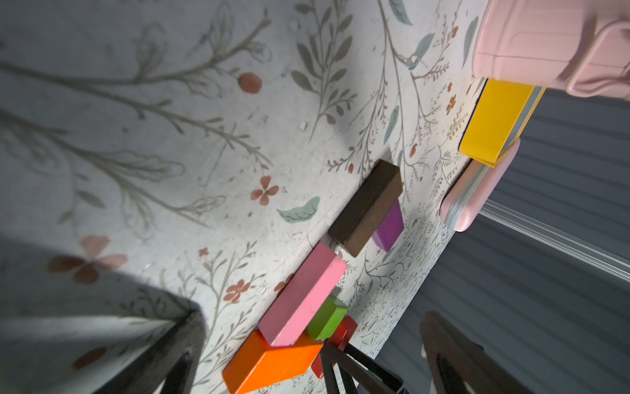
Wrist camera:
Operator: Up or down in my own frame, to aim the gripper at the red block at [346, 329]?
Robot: down
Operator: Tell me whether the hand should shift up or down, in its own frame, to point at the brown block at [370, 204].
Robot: up
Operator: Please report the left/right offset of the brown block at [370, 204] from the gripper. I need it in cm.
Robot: right: 3.5 centimetres
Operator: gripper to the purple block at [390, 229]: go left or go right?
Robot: right
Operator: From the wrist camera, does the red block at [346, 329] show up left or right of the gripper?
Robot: right
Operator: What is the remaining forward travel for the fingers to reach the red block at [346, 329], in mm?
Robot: 86 millimetres
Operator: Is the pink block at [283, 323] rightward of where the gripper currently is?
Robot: no
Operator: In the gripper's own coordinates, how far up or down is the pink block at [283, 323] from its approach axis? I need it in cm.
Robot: down: 2.9 centimetres
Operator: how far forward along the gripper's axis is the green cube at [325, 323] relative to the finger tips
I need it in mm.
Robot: 48 millimetres
